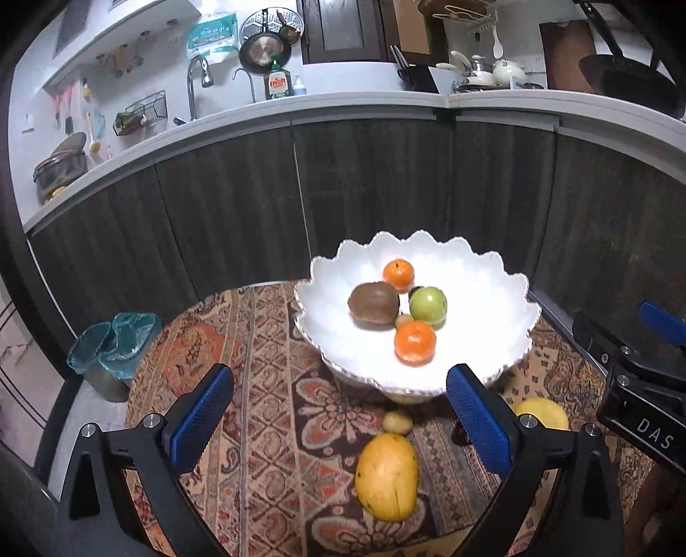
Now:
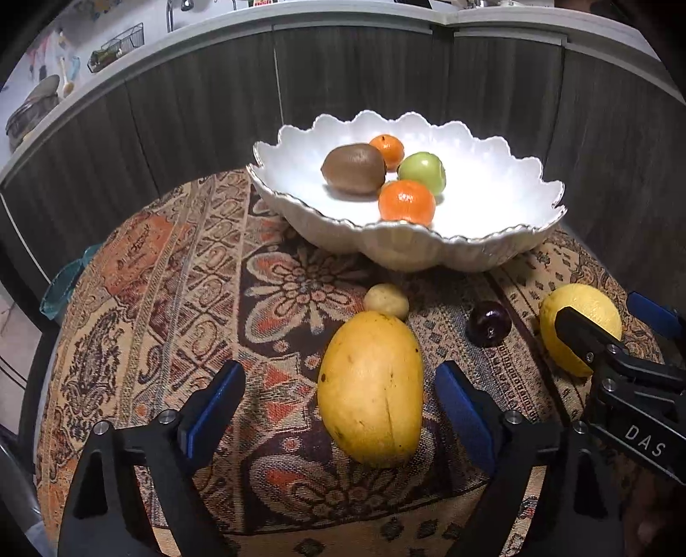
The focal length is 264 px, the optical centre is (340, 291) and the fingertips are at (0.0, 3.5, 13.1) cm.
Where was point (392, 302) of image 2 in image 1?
[401, 424]
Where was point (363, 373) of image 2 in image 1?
[382, 474]
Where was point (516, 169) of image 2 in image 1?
[507, 287]
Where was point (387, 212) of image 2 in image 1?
[400, 351]
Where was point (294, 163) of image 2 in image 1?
[326, 296]
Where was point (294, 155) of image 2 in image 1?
[325, 288]
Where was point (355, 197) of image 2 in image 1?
[376, 327]
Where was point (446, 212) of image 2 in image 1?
[446, 336]
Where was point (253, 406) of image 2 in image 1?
[312, 489]
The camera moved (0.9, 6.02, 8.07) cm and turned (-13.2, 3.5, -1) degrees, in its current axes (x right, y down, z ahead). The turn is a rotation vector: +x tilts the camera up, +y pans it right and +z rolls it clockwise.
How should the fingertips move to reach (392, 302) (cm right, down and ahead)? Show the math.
Same point in image 1: (401, 424)
Lens distortion: too large to triangulate
Estimated depth ≈ 14.7 cm
Right of the camera = (x - centre x) * depth / focal length = (392 - 340) * 14.7 / 264 = 2.9 cm
Down from the camera = (y - centre y) * depth / focal length = (302 - 291) * 14.7 / 264 = 0.6 cm
Offset = (right, down, depth) - fingertips = (2.9, 0.6, 14.7) - (0.0, 3.5, 13.1) = (2.9, -2.9, 1.6) cm
If I closed now, would that point be between the fingertips? no
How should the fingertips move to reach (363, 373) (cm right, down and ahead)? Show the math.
Same point in image 1: (382, 474)
Lens distortion: too large to triangulate
Estimated depth ≈ 10.4 cm
Right of the camera ≈ 1.0 cm
Down from the camera ≈ 3.4 cm
Offset = (right, down, depth) - fingertips = (1.0, 3.4, 10.4) - (0.0, 3.5, 13.1) = (1.0, -0.1, -2.7) cm
If I closed now, would that point be between the fingertips? maybe
